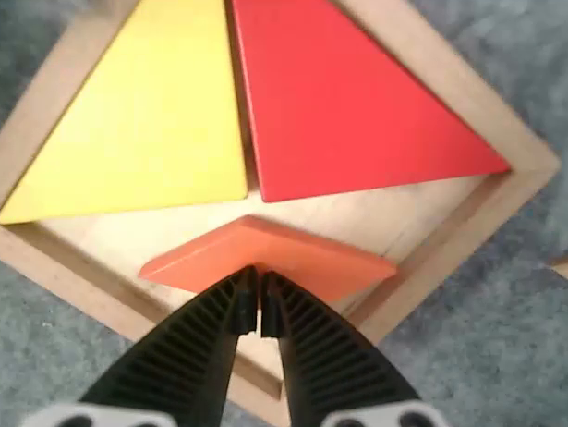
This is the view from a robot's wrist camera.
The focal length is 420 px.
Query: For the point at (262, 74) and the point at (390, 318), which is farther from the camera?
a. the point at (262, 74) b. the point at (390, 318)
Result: b
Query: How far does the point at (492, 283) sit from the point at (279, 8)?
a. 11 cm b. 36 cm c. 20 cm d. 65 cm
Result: a
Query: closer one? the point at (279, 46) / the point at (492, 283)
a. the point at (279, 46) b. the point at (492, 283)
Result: a
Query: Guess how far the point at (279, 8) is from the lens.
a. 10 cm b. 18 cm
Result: a
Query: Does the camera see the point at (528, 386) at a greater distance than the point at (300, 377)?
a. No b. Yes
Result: b
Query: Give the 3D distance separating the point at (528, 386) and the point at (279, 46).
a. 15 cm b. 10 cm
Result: a
